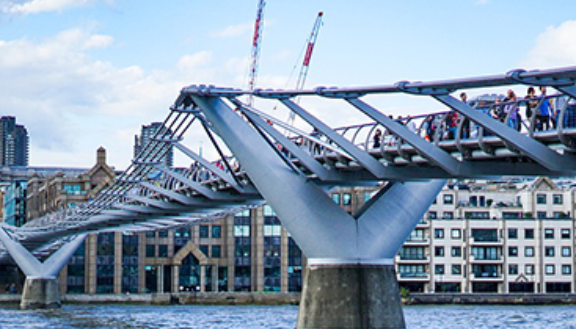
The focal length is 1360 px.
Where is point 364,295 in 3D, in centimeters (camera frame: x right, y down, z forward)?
(251, 427, 4445)

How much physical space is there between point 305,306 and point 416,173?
6.83 m

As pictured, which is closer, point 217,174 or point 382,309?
point 382,309

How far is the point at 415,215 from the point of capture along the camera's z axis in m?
46.0

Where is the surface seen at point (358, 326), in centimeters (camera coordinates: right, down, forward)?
(230, 528, 4436)

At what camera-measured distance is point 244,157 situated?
46638mm

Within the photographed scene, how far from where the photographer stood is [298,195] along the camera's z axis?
45.9 m

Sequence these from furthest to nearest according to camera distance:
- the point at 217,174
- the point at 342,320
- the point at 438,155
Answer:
the point at 217,174 > the point at 342,320 > the point at 438,155

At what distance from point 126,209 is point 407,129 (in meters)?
40.1

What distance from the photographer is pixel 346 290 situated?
4448cm

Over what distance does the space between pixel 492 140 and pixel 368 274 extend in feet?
34.0

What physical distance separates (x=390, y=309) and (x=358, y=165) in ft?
17.1

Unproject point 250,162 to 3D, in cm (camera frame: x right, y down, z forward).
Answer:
(-129, -8, 4655)

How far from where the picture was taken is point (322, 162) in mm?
45891

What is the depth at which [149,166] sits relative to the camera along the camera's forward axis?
68.9 metres

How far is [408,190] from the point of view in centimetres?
4592

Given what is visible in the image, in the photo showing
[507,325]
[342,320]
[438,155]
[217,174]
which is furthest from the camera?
[507,325]

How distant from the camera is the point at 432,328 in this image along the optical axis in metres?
70.8

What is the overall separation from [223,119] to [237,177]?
8.89 m

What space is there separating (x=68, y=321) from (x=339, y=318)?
38.3 m

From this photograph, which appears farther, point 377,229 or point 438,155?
point 377,229

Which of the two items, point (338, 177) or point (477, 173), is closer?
point (477, 173)

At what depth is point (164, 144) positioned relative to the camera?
2628 inches
